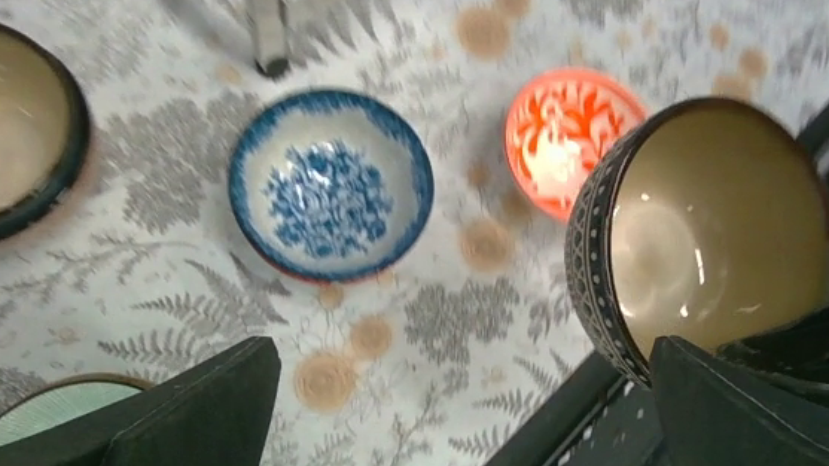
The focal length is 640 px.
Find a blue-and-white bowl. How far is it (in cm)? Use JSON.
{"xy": [332, 180], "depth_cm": 42.4}
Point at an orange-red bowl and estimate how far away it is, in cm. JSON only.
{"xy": [573, 109], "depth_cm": 47.3}
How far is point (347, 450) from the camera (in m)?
0.414
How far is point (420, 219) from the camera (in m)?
0.390
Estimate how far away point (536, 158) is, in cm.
47.7
